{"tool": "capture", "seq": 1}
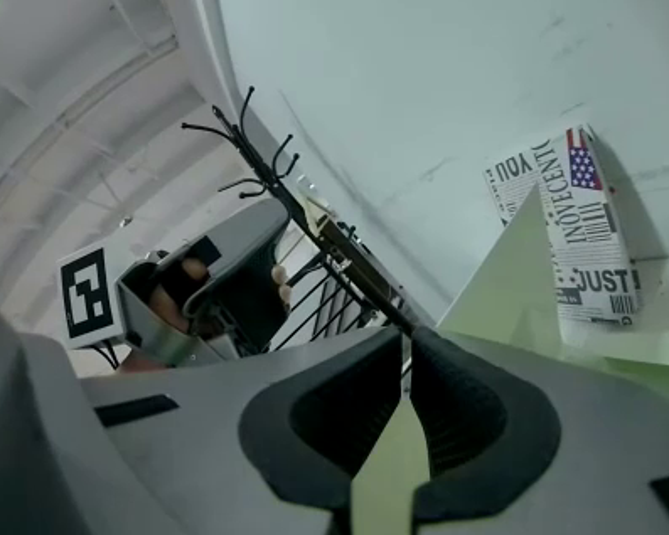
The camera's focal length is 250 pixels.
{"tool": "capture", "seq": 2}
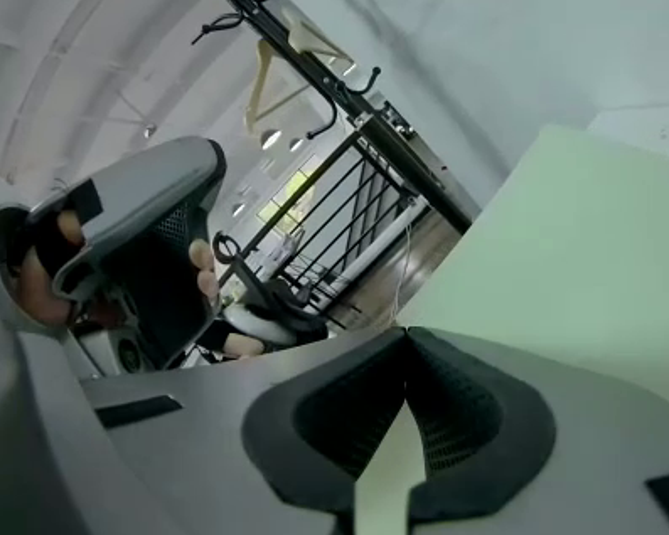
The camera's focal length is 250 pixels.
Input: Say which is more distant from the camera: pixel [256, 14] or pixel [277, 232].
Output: pixel [277, 232]
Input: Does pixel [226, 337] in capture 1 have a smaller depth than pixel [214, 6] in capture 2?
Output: yes
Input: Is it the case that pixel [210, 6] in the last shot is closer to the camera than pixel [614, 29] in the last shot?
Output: no
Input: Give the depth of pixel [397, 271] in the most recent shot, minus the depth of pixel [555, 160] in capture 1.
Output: 1936 mm
